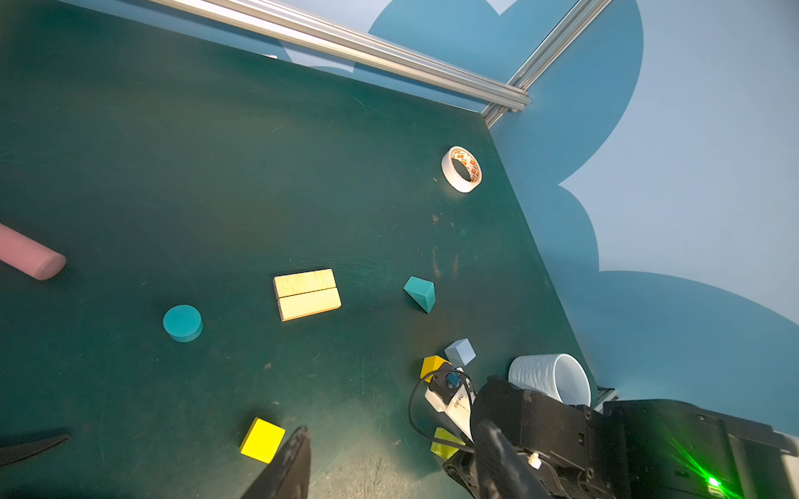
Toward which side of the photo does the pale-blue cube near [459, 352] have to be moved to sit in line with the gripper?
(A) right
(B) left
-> (B)
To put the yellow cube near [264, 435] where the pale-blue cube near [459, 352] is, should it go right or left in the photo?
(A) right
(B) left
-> (A)
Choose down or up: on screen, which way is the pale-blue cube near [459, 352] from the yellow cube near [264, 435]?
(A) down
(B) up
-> (B)
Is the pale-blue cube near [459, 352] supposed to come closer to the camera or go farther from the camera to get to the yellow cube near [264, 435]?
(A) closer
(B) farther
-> (A)
